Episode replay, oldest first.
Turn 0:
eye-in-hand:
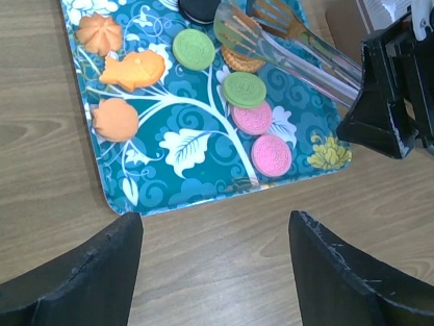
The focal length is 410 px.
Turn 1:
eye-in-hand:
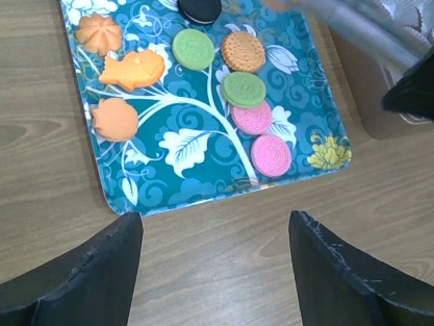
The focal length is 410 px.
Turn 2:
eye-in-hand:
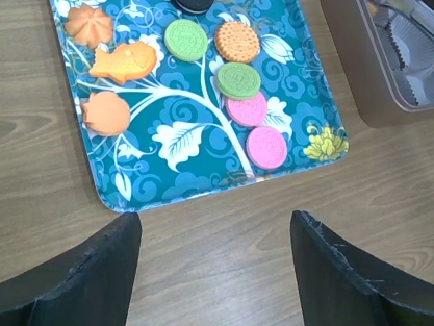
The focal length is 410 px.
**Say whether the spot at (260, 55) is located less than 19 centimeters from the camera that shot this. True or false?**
False

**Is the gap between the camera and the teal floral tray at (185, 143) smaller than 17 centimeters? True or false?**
False

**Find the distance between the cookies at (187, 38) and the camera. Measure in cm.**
40 centimeters

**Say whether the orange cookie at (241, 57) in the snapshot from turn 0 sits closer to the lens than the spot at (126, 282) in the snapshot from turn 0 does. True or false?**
False

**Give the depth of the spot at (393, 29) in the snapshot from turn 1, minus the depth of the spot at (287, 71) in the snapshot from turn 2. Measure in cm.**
-13 centimeters

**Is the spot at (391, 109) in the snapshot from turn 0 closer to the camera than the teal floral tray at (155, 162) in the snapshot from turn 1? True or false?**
True

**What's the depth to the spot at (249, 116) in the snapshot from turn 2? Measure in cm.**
40 centimeters

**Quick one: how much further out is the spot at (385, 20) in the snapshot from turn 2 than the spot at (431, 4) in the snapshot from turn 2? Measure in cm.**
7 centimeters

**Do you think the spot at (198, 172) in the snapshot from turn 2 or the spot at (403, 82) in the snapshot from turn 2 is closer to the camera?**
The spot at (198, 172) in the snapshot from turn 2

